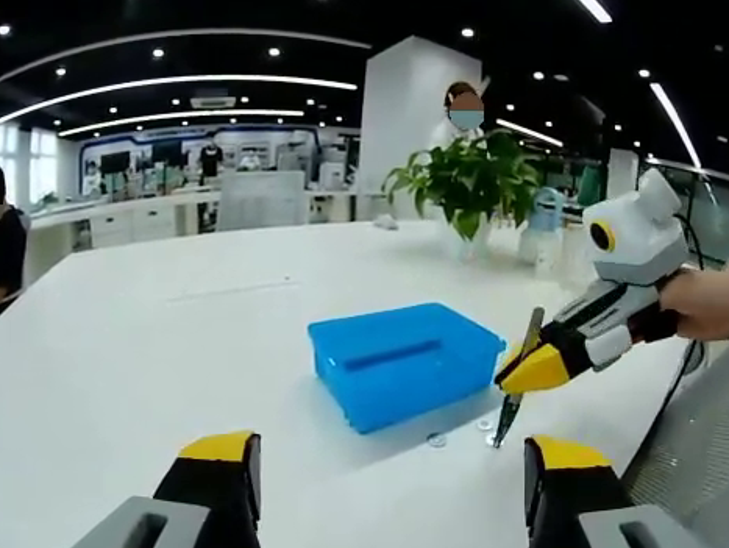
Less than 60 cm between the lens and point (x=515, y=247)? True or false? False
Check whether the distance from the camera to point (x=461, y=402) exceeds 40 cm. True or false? False
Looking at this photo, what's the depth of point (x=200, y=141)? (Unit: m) ~4.344 m
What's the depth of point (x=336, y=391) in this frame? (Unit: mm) ~279 mm
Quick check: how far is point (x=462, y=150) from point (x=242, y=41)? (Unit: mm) ~3815 mm
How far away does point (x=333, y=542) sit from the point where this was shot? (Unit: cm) ~15.5 cm
